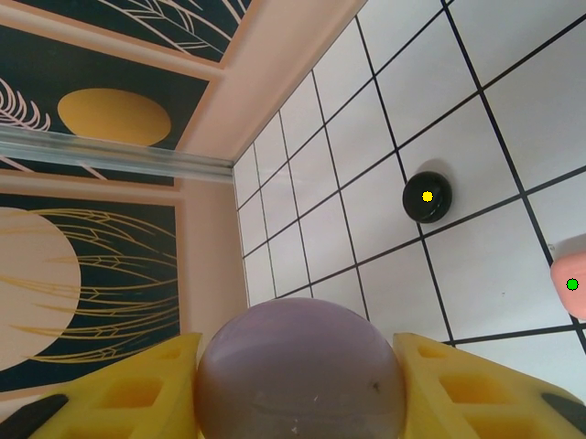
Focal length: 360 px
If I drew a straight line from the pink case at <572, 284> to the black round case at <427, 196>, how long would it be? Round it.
13cm

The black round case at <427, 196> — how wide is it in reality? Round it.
5cm

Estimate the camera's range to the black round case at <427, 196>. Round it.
33cm

